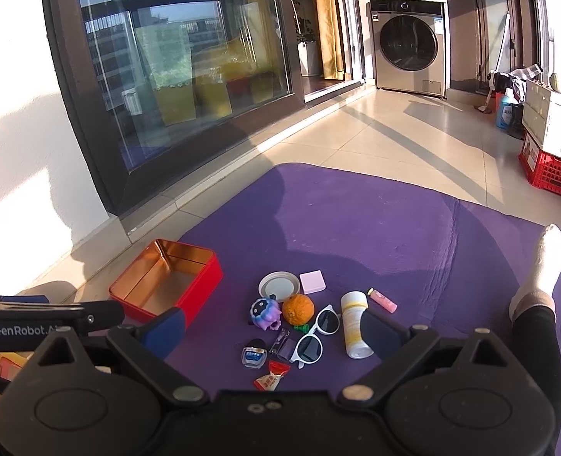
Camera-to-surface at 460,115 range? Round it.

approx. 151 cm

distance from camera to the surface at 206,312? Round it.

approx. 51 cm

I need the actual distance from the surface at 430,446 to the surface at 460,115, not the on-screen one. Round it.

approx. 202 cm

